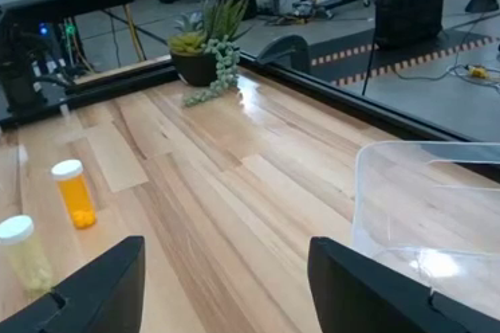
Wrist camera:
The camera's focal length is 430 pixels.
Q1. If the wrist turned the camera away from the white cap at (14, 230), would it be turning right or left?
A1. right

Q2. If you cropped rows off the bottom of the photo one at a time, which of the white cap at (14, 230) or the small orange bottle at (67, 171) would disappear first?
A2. the white cap

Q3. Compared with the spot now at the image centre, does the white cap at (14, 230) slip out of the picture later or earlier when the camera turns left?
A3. later

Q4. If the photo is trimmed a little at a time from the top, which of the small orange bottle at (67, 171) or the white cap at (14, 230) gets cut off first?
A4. the small orange bottle

